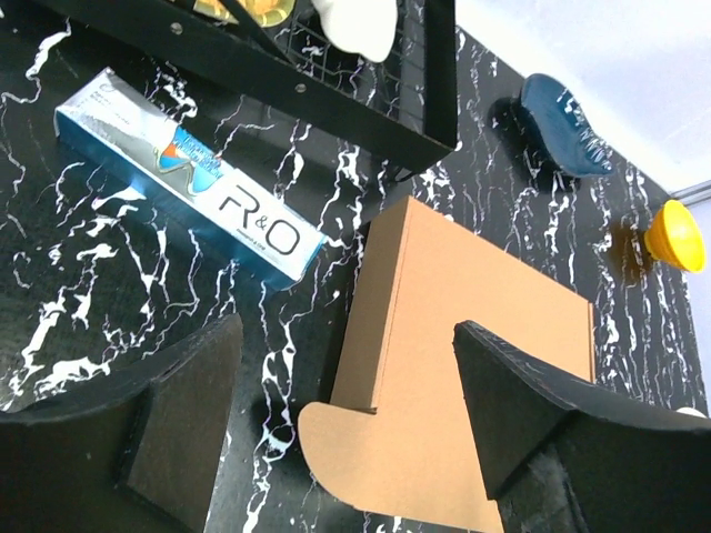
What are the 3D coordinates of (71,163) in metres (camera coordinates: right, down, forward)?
(-0.195, -0.073, 0.292)

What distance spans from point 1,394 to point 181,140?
0.615 feet

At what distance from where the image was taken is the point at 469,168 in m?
0.53

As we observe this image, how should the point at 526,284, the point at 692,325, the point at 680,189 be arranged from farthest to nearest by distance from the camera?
the point at 680,189 → the point at 692,325 → the point at 526,284

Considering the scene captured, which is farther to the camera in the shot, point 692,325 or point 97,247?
point 692,325

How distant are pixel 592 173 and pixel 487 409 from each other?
637 mm

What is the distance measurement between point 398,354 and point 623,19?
58.9cm

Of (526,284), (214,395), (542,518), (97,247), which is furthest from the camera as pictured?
(526,284)

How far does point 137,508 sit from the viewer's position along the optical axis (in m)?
0.08

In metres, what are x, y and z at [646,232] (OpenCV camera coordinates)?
(0.496, -0.065, 0.736)

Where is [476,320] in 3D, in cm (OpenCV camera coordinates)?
(10.2, 4.3, 37.2)

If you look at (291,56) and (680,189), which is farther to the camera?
(680,189)

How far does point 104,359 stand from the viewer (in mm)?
273

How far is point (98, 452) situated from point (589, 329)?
0.49 m

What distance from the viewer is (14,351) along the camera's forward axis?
25.0 centimetres

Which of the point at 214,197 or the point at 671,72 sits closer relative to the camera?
the point at 214,197

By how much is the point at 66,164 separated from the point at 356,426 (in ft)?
0.86

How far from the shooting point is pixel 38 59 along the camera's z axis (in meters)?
0.30

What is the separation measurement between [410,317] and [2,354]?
0.857 ft

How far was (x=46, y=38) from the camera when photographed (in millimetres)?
305

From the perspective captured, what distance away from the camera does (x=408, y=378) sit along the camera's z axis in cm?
31.9

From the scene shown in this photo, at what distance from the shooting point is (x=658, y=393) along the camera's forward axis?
2.043ft

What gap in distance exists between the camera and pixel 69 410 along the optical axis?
0.07 m
